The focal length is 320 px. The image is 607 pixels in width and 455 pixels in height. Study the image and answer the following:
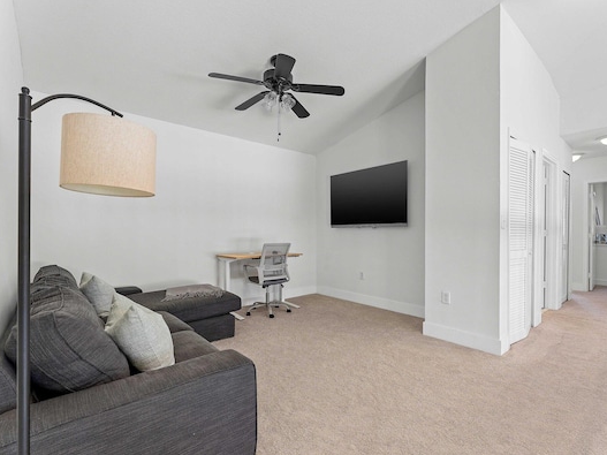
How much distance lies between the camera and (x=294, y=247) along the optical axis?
18.0 ft

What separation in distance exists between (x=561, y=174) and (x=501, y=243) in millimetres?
2493

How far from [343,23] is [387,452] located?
3196 millimetres

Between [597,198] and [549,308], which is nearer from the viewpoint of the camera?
[549,308]

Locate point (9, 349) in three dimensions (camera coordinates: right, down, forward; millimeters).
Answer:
(-1071, 446, 1231)

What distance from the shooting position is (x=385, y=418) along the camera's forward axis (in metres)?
1.93

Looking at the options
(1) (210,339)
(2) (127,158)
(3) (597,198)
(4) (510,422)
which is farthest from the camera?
(3) (597,198)

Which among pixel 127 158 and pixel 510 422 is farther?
pixel 510 422

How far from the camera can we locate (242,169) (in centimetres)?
488

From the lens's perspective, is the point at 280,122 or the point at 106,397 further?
the point at 280,122

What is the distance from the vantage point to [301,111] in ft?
11.2

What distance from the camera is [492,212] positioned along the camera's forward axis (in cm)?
289

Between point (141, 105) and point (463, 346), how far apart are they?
14.0 feet

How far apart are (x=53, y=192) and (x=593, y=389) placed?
5.04m

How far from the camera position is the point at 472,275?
3029mm

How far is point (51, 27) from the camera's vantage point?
2.58m

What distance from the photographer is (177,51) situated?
2.95 m

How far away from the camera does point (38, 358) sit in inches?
46.8

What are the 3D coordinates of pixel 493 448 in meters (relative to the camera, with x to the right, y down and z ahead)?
(0.99, 1.15, 1.65)

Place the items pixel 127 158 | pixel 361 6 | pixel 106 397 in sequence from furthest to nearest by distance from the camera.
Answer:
pixel 361 6 → pixel 106 397 → pixel 127 158

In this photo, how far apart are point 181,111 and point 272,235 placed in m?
2.22

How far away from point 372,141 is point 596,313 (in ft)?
12.3

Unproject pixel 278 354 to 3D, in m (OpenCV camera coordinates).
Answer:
(-0.23, 1.16, 2.99)
